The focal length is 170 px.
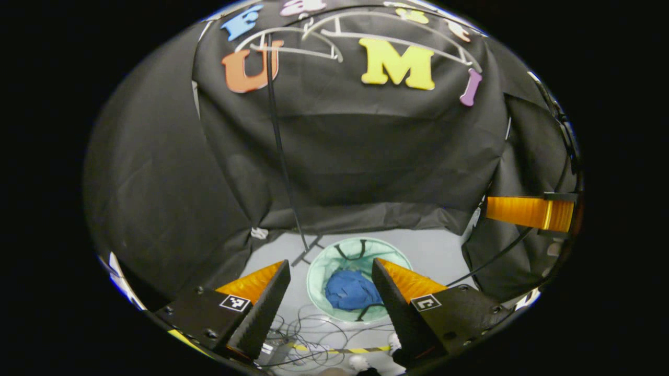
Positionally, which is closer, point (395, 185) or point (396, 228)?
point (395, 185)

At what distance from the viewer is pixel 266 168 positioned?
31.27 inches

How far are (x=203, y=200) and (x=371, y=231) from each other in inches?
39.23

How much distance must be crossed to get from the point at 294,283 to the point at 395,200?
30.19 inches

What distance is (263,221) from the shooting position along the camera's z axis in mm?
984

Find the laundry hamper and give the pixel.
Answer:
(318, 284)

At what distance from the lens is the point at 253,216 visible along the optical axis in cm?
94.6

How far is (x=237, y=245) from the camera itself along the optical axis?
887 mm

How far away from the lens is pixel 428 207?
3.028 ft

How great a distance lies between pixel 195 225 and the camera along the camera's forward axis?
634 mm

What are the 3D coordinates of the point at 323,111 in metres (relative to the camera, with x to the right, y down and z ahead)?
(-0.039, -0.366, 0.597)

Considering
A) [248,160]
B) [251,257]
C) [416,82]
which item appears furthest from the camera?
[251,257]

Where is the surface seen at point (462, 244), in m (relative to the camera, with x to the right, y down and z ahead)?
(0.860, 0.396, 0.819)

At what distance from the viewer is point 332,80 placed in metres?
0.511

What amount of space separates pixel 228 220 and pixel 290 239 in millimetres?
426

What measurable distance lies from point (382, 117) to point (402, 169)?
30.6cm

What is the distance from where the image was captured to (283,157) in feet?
1.906

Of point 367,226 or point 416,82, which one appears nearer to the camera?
point 416,82
